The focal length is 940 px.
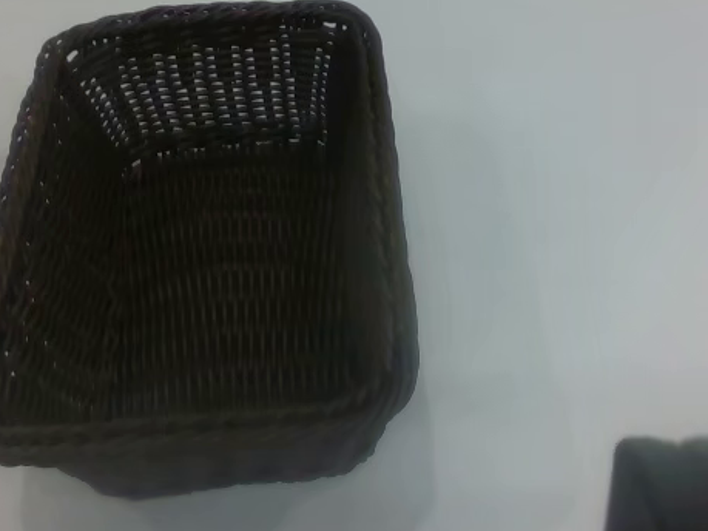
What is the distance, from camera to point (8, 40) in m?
0.667

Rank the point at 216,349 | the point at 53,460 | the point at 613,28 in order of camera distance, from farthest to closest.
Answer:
the point at 613,28
the point at 216,349
the point at 53,460

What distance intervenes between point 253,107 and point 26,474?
0.249 meters

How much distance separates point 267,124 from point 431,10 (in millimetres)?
180

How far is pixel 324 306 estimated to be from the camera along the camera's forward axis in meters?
0.494

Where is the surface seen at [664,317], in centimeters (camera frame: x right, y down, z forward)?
(16.1, 2.7, 50.1)

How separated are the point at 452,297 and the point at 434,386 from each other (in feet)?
0.193

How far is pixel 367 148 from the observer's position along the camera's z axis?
45.4 cm

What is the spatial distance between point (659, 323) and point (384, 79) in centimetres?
19.1

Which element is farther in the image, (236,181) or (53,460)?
(236,181)

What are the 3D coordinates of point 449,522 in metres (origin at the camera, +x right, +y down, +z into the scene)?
(0.043, 0.116, 0.428)

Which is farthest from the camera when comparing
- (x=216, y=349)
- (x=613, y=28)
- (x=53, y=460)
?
(x=613, y=28)

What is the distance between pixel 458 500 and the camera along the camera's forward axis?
0.435 m

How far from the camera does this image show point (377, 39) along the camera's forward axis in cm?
51.2

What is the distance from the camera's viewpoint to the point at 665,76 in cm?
62.6

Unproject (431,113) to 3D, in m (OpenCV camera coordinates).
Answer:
(0.050, -0.098, 0.609)

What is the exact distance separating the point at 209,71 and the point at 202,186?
0.221 feet

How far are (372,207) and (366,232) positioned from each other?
0.012m

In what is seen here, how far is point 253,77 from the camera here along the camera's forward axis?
1.816 feet

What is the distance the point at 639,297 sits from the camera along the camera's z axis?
0.511 m

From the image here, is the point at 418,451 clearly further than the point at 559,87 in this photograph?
No

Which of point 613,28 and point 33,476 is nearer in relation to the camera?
point 33,476

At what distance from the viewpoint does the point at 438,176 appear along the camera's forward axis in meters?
0.572
